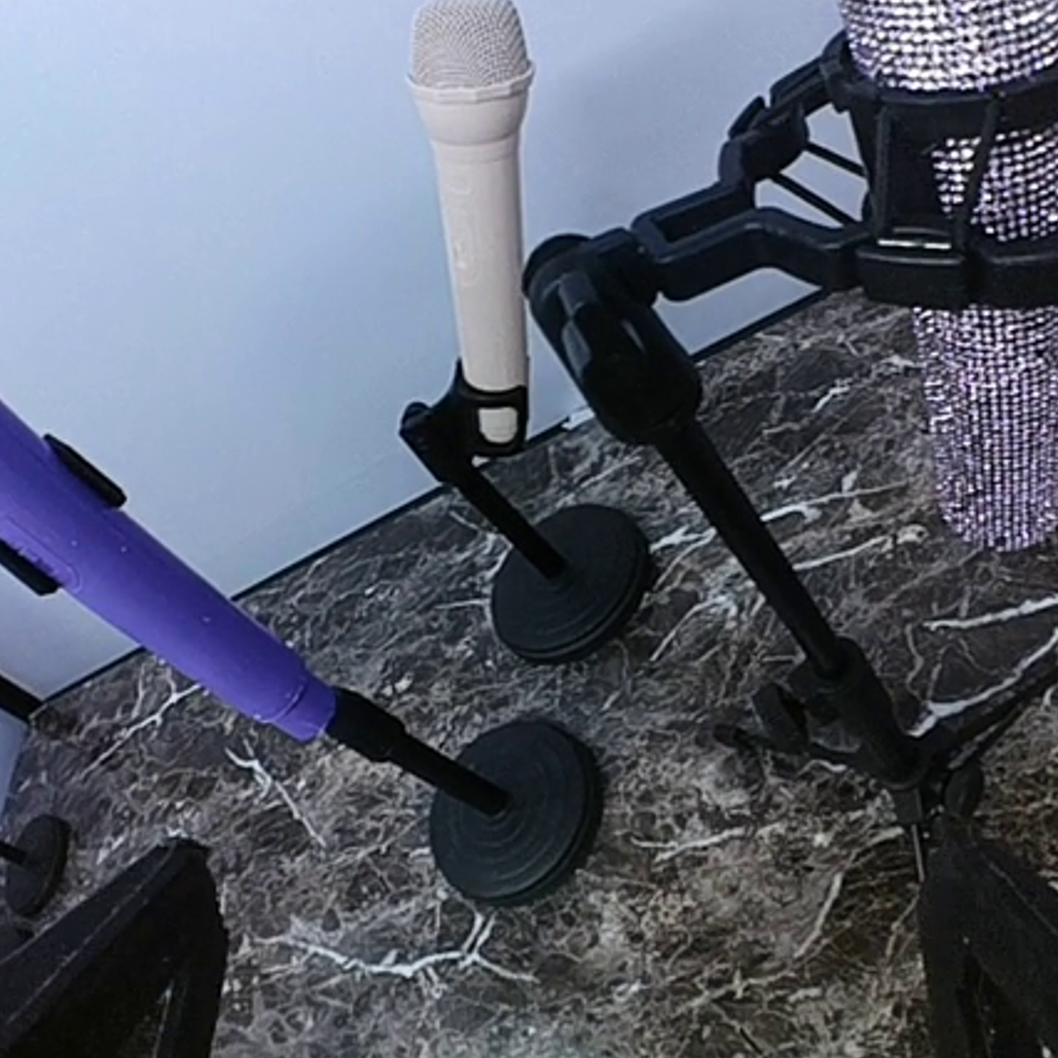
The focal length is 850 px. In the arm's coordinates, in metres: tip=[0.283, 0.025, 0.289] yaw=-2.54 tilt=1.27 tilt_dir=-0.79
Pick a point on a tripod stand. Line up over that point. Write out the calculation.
Tripod stand: at (855, 726)
Where the gripper would land: (937, 1028)
Error right in the image ≈ 0.010 m (as if seen from straight overhead; perspective puts the point's pixel left of the landing spot)
Error up in the image ≈ 0.088 m
Image right, in the arm's axes = (cos(yaw), sin(yaw)) = (cos(-2.54), sin(-2.54)) = (-0.824, -0.566)
Image up, in the arm's axes = (-sin(yaw), cos(yaw)) = (0.566, -0.824)
Move = error right * image right + error up * image up = 0.010 * (-0.824, -0.566) + 0.088 * (0.566, -0.824) = (0.042, -0.078) m
New position = tip + move = (0.283, 0.025) + (0.042, -0.078) = (0.325, -0.053) m
Length of the move = sqrt(0.042^2 + (-0.078)^2) = 0.089 m
Lined up already (within 0.02 m)? 0.089 >= 0.02, so no
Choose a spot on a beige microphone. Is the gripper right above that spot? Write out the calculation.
Beige microphone: at (475, 217)
Where the gripper would land: (937, 1028)
Error right in the image ≈ -0.067 m
Error up in the image ≈ 0.282 m
Image right, in the arm's axes = (cos(yaw), sin(yaw)) = (cos(-2.54), sin(-2.54)) = (-0.824, -0.566)
Image up, in the arm's axes = (-sin(yaw), cos(yaw)) = (0.566, -0.824)
Move = error right * image right + error up * image up = -0.067 * (-0.824, -0.566) + 0.282 * (0.566, -0.824) = (0.215, -0.194) m
New position = tip + move = (0.283, 0.025) + (0.215, -0.194) = (0.498, -0.169) m
Length of the move = sqrt(0.215^2 + (-0.194)^2) = 0.290 m
Lined up (within 0.02 m)? 0.290 >= 0.02, so no
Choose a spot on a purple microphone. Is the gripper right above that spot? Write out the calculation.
Purple microphone: at (48, 520)
Where the gripper would land: (937, 1028)
Error right in the image ≈ -0.169 m
Error up in the image ≈ 0.116 m
Image right, in the arm's axes = (cos(yaw), sin(yaw)) = (cos(-2.54), sin(-2.54)) = (-0.824, -0.566)
Image up, in the arm's axes = (-sin(yaw), cos(yaw)) = (0.566, -0.824)
Move = error right * image right + error up * image up = -0.169 * (-0.824, -0.566) + 0.116 * (0.566, -0.824) = (0.205, 0.000) m
New position = tip + move = (0.283, 0.025) + (0.205, 0.000) = (0.488, 0.025) m
Length of the move = sqrt(0.205^2 + 0.000^2) = 0.205 m
Lined up (within 0.02 m)? 0.205 >= 0.02, so no
